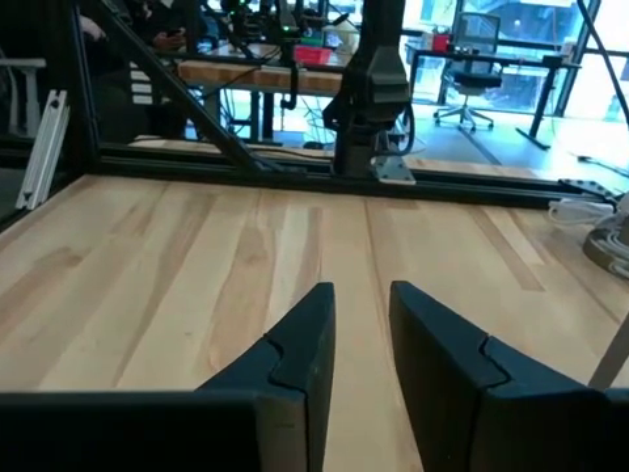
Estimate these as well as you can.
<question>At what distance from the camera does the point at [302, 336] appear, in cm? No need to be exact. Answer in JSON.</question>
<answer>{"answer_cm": 8}</answer>
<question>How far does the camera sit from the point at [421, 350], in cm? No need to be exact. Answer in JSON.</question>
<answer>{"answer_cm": 8}</answer>
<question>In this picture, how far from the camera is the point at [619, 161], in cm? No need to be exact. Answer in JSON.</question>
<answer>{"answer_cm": 322}</answer>
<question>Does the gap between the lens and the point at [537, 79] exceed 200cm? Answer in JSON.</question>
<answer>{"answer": true}</answer>
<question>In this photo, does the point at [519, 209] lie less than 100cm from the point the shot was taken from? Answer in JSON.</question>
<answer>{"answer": true}</answer>
